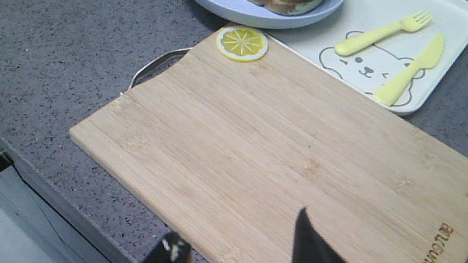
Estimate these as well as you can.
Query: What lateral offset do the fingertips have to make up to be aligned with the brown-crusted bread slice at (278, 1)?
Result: 49 mm to the right, approximately.
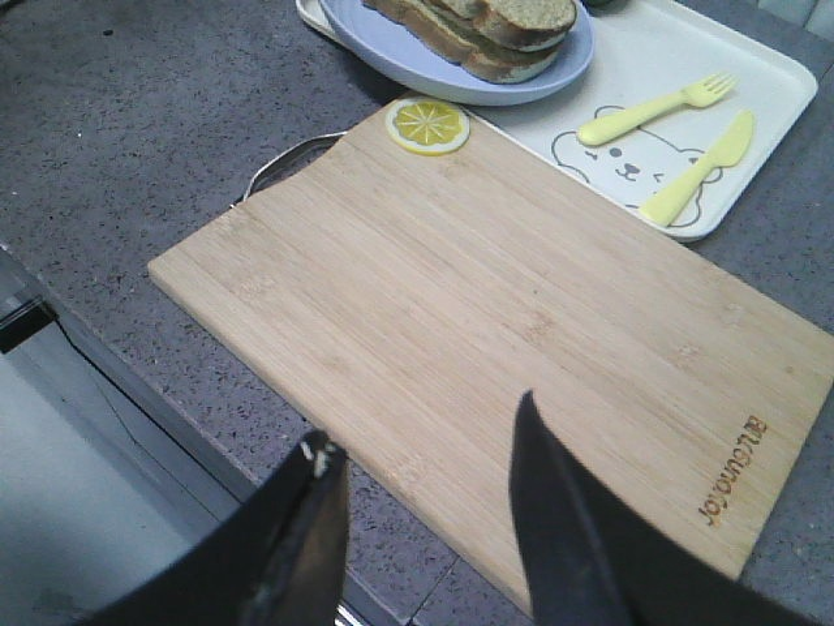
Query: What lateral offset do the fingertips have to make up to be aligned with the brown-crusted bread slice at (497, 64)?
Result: 56 mm to the right, approximately.
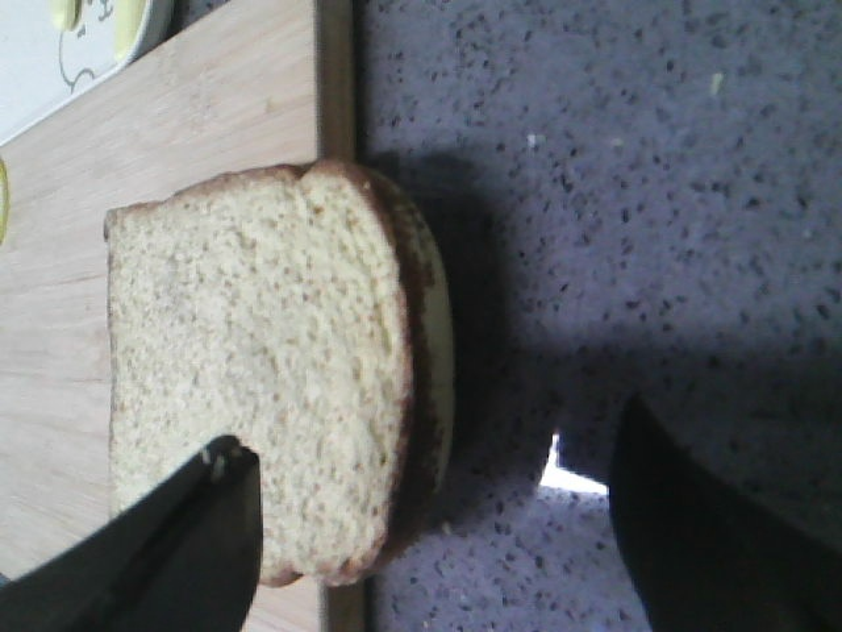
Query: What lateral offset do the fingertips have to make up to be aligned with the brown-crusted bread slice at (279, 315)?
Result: 40 mm to the left, approximately.
